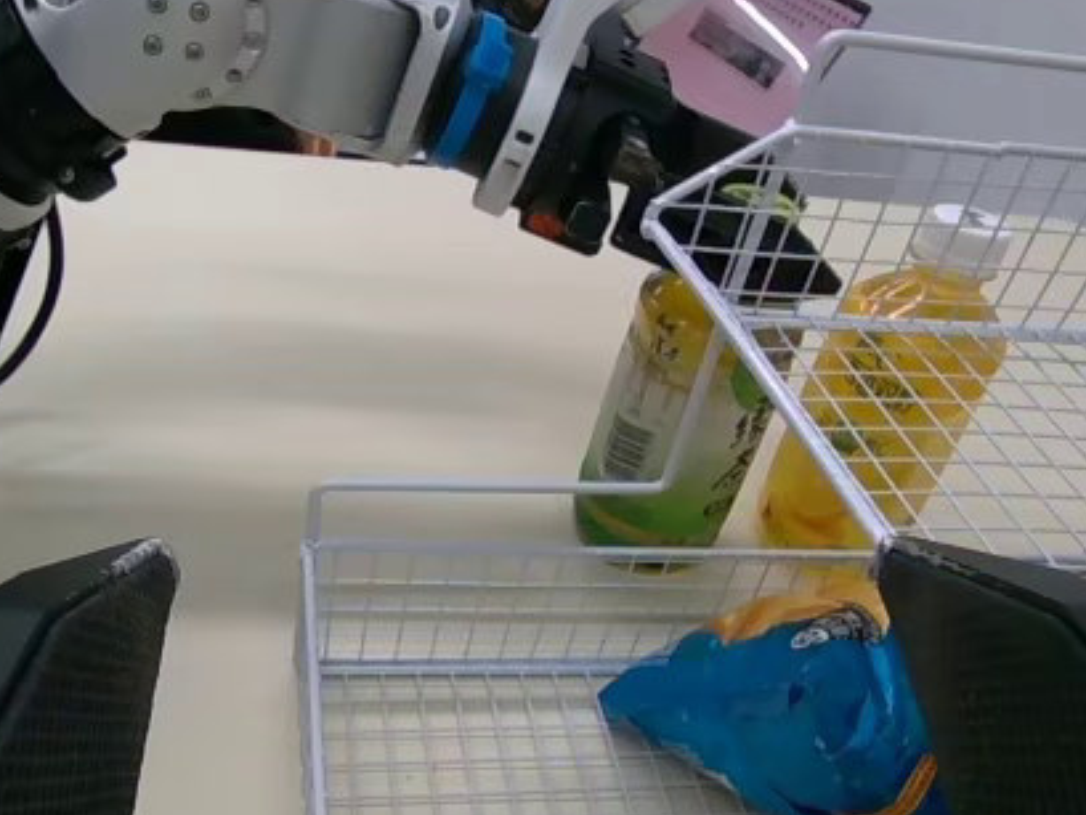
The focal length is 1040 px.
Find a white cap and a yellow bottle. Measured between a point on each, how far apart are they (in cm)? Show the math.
White cap: pixel (959, 237), depth ≈ 37.0 cm
Yellow bottle: pixel (893, 391), depth ≈ 39.7 cm
Difference across the image ≈ 5.4 cm
Depth difference = 39.7 - 37.0 = 2.7 cm
Straight-line distance = sqrt(difference across the image^2 + depth difference^2) = sqrt(5.4^2 + 2.7^2) = 6.0 cm
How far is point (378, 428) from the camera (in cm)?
51.7
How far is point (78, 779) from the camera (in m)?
0.07
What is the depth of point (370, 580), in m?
0.43
